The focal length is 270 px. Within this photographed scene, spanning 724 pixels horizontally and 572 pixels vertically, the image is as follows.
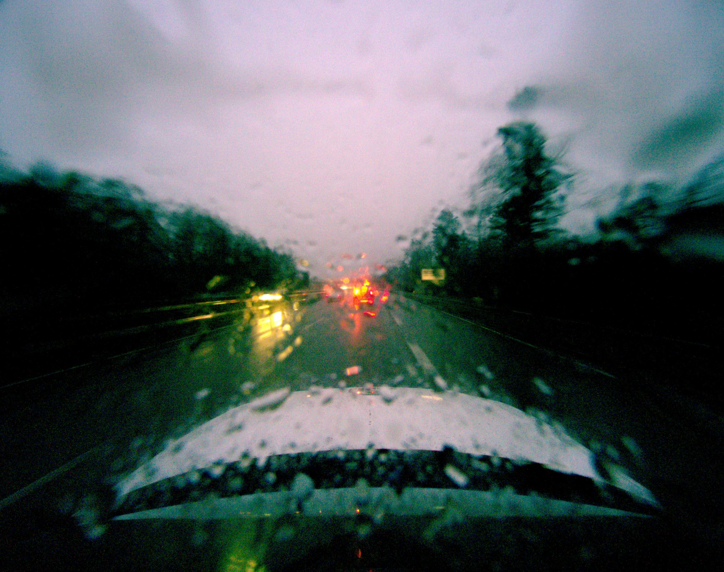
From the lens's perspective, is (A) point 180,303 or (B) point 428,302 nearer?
(A) point 180,303

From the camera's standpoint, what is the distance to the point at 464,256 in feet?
137

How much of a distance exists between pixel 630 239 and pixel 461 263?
29.2 meters

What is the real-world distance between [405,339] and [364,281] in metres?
12.0

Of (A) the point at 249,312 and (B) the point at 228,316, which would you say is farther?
(A) the point at 249,312

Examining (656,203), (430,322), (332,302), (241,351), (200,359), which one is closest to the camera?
(200,359)

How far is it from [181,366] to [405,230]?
39881 millimetres

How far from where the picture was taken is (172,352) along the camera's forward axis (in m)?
6.82

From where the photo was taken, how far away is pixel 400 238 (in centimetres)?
4292

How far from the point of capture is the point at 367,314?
62.6ft

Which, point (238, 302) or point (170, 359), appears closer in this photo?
point (170, 359)

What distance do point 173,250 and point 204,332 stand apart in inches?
1087

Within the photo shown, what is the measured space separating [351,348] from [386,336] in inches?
66.1

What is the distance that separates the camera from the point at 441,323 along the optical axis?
4246 centimetres

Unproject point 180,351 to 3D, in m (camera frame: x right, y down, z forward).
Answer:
(-4.69, 1.66, 6.82)

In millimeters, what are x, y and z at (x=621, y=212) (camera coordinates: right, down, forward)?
(12811, -3601, 13670)

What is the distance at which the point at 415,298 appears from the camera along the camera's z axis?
4333 centimetres

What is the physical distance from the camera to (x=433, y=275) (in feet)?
141

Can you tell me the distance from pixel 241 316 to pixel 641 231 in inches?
798

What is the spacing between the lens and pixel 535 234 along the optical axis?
2960cm

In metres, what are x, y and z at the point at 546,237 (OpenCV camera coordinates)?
(15.59, -3.98, 23.48)

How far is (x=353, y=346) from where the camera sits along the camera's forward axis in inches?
258

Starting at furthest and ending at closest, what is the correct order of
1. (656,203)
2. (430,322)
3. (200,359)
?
1. (430,322)
2. (656,203)
3. (200,359)
